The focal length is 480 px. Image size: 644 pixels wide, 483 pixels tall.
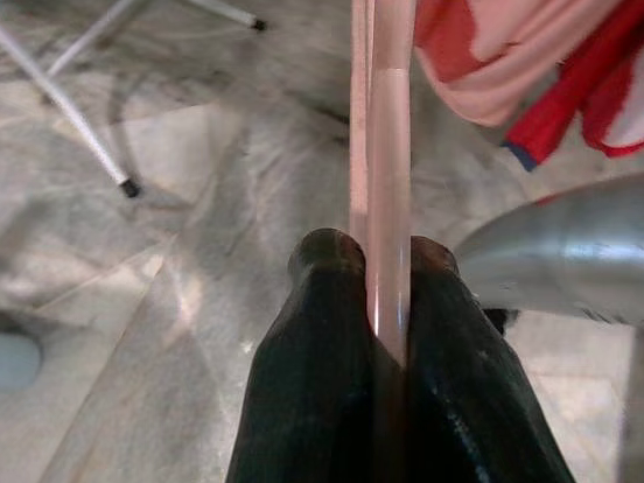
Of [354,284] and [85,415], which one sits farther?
[85,415]

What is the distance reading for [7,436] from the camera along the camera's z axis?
0.730 m

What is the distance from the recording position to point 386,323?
0.067 meters

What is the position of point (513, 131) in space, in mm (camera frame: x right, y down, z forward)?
(313, -180, 756)

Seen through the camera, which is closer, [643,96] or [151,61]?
[643,96]

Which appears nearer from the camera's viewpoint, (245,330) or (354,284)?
(354,284)

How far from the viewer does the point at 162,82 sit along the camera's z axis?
0.982 meters

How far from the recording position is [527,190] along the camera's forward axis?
0.959 m

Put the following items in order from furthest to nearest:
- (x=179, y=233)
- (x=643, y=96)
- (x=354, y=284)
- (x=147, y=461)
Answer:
(x=179, y=233) > (x=147, y=461) > (x=643, y=96) > (x=354, y=284)

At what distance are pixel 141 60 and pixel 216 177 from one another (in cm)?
33.1

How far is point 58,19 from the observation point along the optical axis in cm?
102.1

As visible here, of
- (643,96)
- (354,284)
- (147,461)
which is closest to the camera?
(354,284)

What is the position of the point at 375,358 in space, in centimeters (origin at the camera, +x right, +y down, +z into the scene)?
(0.7, 1.6, 6.6)

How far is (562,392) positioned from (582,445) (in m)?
0.084

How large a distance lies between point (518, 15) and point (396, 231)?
64.7 cm

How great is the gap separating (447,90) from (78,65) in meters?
0.756

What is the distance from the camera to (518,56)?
63.4 centimetres

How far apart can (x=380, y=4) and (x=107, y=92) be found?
1.029m

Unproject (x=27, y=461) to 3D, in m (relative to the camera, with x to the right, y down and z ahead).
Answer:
(-0.433, 0.323, 0.717)

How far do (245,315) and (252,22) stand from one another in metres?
0.652

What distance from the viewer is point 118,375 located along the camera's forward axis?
768mm

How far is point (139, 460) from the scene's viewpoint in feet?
2.370

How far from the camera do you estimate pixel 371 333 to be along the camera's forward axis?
0.067 meters
